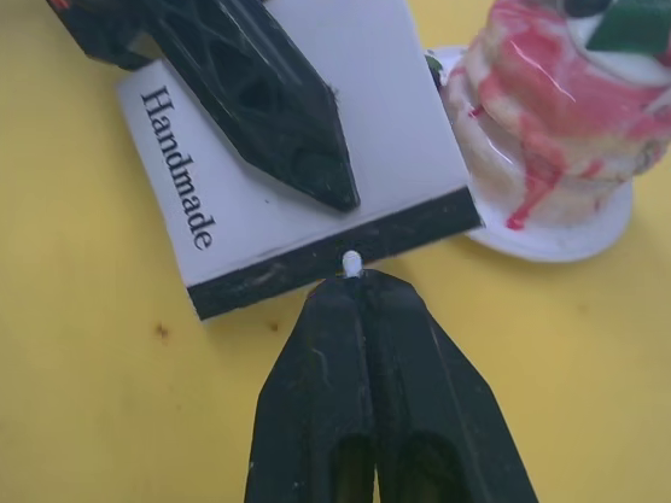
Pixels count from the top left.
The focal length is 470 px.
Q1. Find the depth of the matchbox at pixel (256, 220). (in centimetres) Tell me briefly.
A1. Roughly 12.3cm.

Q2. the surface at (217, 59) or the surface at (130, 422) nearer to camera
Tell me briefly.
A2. The nearer one is the surface at (217, 59).

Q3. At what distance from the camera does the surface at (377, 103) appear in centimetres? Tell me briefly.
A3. About 11.5cm.

